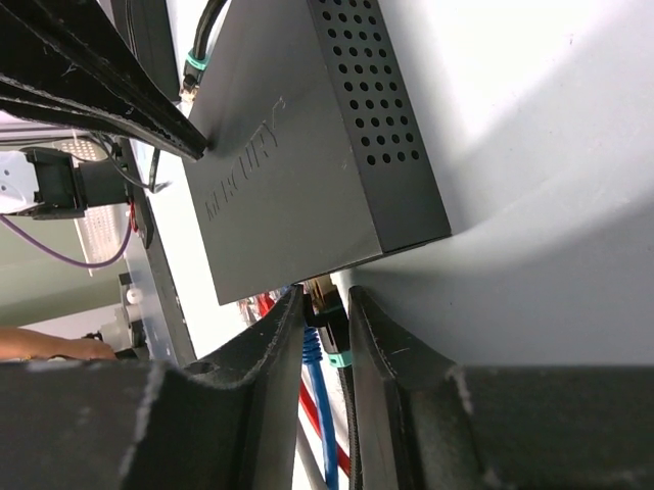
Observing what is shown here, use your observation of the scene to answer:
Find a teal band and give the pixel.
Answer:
(340,359)

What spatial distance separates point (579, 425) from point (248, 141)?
0.14 metres

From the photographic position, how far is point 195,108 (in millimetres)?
204

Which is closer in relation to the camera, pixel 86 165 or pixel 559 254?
pixel 559 254

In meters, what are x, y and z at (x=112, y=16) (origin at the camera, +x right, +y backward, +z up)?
(-0.156, -0.282, 0.165)

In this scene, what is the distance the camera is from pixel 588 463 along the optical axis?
30 millimetres

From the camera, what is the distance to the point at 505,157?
0.09 meters

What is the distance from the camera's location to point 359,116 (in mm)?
104

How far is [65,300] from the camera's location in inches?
74.31

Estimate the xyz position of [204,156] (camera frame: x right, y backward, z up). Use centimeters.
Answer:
(-6.6, -20.6, 4.7)

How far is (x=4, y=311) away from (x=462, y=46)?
2302mm

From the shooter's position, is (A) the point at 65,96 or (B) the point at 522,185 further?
(A) the point at 65,96

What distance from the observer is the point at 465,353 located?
115 mm

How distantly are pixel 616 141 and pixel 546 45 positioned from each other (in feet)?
0.08

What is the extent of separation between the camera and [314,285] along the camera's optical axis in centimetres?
15.0

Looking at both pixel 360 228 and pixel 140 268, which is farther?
pixel 140 268

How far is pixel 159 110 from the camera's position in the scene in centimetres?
16.5
